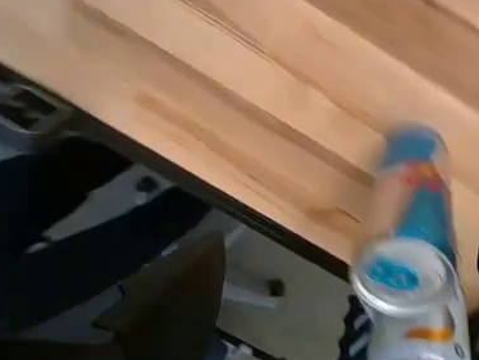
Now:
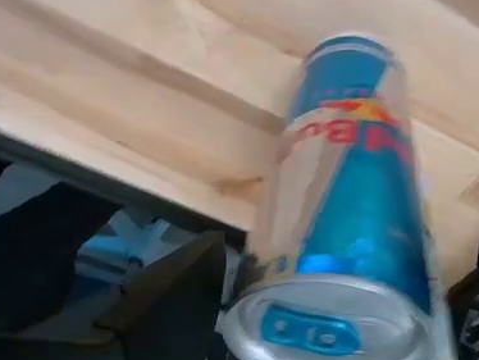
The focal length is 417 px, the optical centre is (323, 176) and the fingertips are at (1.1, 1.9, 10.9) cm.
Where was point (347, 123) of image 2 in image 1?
[414, 175]
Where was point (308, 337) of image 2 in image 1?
[392, 278]
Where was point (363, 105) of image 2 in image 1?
[423, 166]
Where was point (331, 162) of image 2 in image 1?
[406, 194]
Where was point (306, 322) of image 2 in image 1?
[395, 266]
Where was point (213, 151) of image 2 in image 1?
[313, 189]
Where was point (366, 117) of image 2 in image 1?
[425, 173]
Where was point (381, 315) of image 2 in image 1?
[431, 266]
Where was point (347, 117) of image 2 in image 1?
[414, 172]
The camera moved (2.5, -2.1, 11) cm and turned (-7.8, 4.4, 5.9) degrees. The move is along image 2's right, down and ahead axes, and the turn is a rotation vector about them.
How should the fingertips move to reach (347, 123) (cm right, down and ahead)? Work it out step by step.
In image 1: (414, 175)
Lens distortion: small
Corrected for the turn = (414, 175) rotated by (7.8, -4.4, -5.9) degrees = (378, 111)
Parallax in x = 378 - 347 = 31 px
Pixels from centre = 378 - 323 = 55 px
Depth = (focal length · move right - pixels from centre · move ahead) / parallax = (417 · 2.5 - 55 · 11) / 31 = (1042.5 - 605) / 31 = 437.5 / 31 = 14.1 cm
Right of the camera = (x - centre x) · depth / focal length = (347 - 323) · 14.1 / 417 = 0.8 cm
Down from the camera = (y - centre y) · depth / focal length = (123 - 176) · 14.1 / 417 = -1.8 cm
Offset = (right, down, depth) - fingertips = (0.8, -1.8, 14.1) - (1.1, 1.9, 10.9) = (-0.3, -3.7, 3.2) cm
Would the fingertips close on that exact spot? no
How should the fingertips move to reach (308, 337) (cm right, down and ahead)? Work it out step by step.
In image 1: (392, 278)
Lens distortion: small
Corrected for the turn = (392, 278) rotated by (7.8, -4.4, -5.9) degrees = (365, 213)
Parallax in y = 213 - 337 = -124 px
Pixels from centre = 213 - 176 = 37 px
Depth = (focal length · move down - pixels from centre · move ahead) / parallax = (417 · (-2.1) - 37 · 11) / (-124) = (-875.7 - 407) / (-124) = -1282.7 / (-124) = 10.3 cm
Right of the camera = (x - centre x) · depth / focal length = (308 - 323) · 10.3 / 417 = -0.4 cm
Down from the camera = (y - centre y) · depth / focal length = (337 - 176) · 10.3 / 417 = 4.0 cm
Offset = (right, down, depth) - fingertips = (-0.4, 4.0, 10.3) - (1.1, 1.9, 10.9) = (-1.5, 2.1, -0.6) cm
Would the fingertips close on that exact spot? maybe
